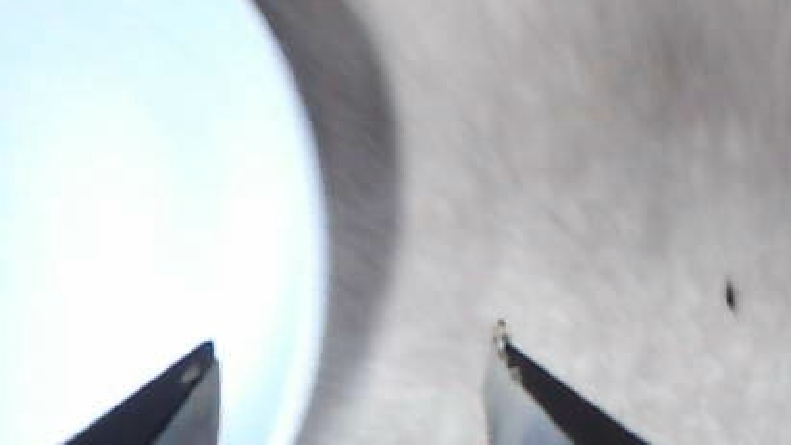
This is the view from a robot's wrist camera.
Question: Does the end effector need a leftward or rightward shift to align with the plate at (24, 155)?
Answer: left

Question: Determine if the end effector, advanced 2.2 inches along its pointing direction, would still be short of the plate. Write 1 for yes and 0 for no.
Answer: 1

